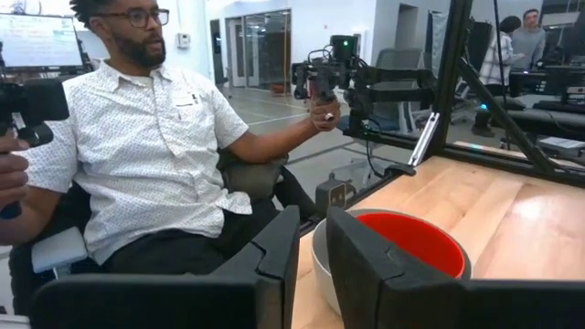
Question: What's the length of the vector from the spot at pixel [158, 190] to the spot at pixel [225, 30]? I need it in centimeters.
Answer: 501.2 cm

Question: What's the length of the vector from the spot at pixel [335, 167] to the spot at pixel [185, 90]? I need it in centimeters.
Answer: 240.7 cm

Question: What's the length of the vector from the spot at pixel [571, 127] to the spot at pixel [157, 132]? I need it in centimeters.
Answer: 115.8 cm

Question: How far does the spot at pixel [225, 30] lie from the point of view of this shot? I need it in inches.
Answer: 197.2 in

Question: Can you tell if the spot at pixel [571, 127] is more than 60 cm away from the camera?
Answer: yes

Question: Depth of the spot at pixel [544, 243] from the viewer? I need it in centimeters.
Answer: 40.8 cm

